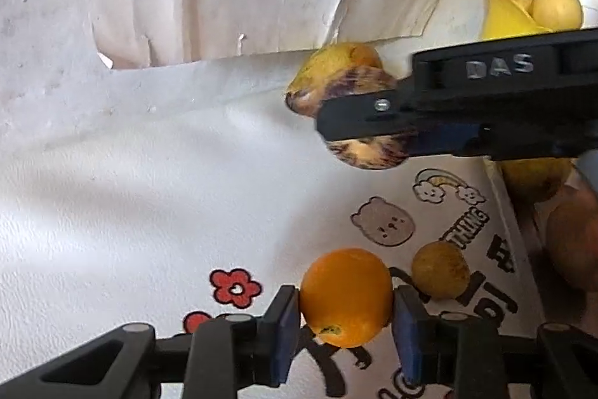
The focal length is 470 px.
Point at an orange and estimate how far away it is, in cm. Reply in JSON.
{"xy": [346, 292], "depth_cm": 13.2}
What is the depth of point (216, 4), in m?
0.231
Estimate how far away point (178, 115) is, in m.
0.262
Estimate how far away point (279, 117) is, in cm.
30.2
